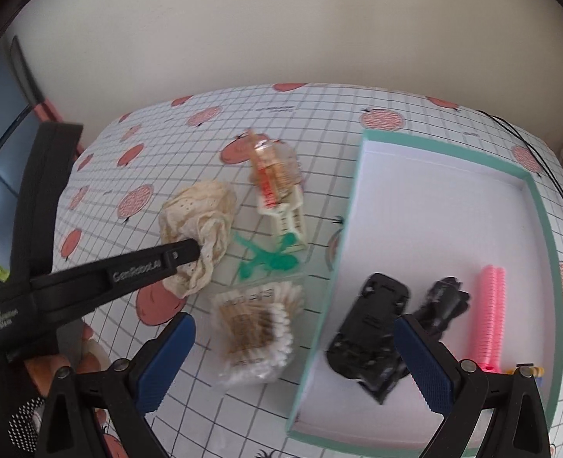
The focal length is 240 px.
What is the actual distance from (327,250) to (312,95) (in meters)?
0.298

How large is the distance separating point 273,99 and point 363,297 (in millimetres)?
368

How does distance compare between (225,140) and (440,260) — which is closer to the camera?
(440,260)

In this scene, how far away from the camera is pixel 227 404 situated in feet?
0.470

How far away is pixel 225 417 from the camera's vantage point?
0.137 m

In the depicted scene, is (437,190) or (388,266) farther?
(437,190)

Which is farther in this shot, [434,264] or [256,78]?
[256,78]

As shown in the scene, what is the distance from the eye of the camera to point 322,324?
0.143 m

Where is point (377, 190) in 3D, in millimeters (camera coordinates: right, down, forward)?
(93, -39, 221)

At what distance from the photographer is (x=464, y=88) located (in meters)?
0.300

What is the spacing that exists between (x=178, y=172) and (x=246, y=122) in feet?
0.427

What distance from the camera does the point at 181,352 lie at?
0.085m

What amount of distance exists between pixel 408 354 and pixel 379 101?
1.214ft

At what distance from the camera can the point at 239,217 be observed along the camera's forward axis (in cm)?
24.0

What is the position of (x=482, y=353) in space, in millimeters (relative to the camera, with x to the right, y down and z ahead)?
(137, 83, 102)

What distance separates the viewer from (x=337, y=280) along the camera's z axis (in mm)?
181

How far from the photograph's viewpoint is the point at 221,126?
0.360 meters

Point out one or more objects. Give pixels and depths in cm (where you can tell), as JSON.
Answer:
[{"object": "pink hair clip", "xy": [487, 312], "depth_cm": 11.6}, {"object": "black toy car", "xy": [370, 320], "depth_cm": 13.6}, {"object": "black cable", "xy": [560, 187]}, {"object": "clear bag", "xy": [252, 333]}, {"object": "snack packet", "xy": [271, 172], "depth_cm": 15.6}, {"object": "teal tray", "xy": [427, 229], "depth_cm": 18.7}]
